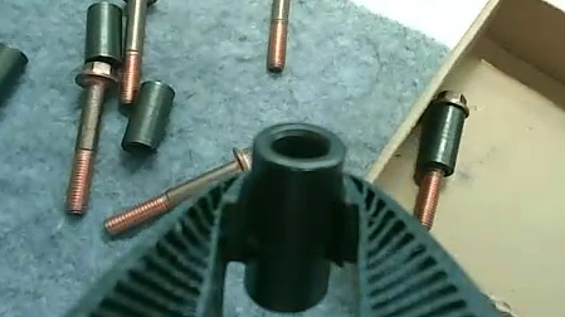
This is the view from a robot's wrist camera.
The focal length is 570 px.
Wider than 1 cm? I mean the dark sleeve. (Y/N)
Y
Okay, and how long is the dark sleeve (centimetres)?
3.8 cm
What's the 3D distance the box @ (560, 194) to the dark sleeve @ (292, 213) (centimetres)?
23.2 cm
